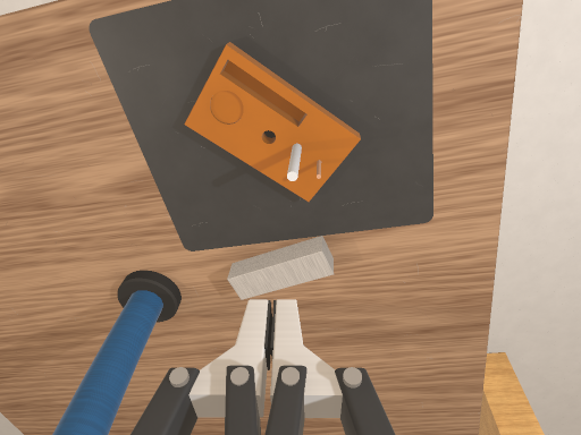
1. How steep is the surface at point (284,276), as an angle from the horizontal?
0 degrees
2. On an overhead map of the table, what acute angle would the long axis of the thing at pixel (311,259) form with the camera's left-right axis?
24 degrees
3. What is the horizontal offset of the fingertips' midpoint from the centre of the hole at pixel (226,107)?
3 inches
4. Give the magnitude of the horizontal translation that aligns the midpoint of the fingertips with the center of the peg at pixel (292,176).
3 inches
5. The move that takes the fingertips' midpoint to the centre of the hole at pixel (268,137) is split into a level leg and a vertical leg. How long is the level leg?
3 inches
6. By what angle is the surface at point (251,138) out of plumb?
90 degrees
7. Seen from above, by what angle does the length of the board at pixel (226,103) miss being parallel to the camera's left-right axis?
34 degrees
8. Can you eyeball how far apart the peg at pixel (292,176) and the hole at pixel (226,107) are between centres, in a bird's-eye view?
3 inches
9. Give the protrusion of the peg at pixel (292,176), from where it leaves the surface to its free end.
3 inches
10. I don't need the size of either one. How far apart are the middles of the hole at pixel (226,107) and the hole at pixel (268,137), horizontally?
2 inches
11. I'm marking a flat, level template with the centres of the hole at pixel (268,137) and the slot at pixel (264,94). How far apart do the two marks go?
2 inches
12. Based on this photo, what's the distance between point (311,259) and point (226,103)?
8 inches
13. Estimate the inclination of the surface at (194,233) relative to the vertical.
90 degrees
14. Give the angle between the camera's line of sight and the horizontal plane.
57 degrees
